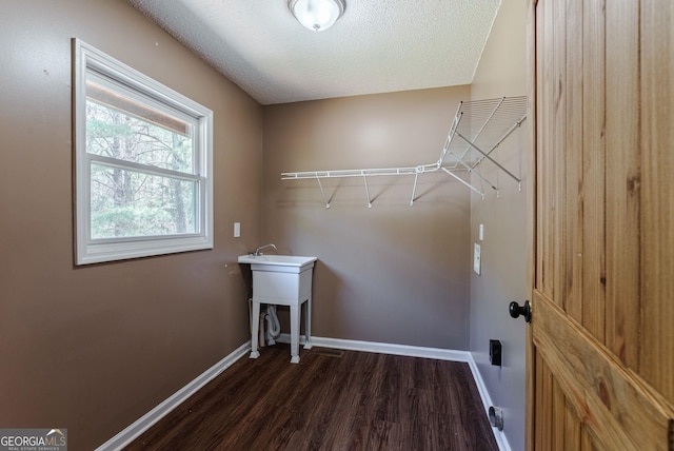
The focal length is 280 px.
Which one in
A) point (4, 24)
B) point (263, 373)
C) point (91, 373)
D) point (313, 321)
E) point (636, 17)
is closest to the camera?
point (636, 17)

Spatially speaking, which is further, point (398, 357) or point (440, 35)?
point (398, 357)

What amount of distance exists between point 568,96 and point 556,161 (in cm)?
16

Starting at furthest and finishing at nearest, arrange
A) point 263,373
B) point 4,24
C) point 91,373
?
point 263,373 > point 91,373 > point 4,24

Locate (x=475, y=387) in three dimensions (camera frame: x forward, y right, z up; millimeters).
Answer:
(2002, 1002, -1170)

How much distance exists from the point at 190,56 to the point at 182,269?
4.83ft

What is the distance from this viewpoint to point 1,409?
41.4 inches

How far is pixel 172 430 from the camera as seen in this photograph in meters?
1.59

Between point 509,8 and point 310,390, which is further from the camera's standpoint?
point 310,390

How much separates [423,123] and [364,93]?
24.0 inches

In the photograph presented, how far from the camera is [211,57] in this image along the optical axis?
2008 mm

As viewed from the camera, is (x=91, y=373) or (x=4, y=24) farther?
(x=91, y=373)

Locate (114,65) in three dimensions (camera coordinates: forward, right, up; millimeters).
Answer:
(1426, -1148, 822)

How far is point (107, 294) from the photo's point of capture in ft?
4.65

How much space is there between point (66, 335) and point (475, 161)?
2561mm

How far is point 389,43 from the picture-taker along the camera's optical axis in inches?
72.5

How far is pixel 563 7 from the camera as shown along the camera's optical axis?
2.16 ft

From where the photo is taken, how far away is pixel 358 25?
5.50 feet

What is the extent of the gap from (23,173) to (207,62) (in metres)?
1.43

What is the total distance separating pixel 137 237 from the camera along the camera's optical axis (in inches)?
63.6

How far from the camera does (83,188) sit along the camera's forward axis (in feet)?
4.28

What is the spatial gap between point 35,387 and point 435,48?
2.78 meters

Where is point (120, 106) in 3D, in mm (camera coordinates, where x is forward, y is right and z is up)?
(1538, -1203, 659)
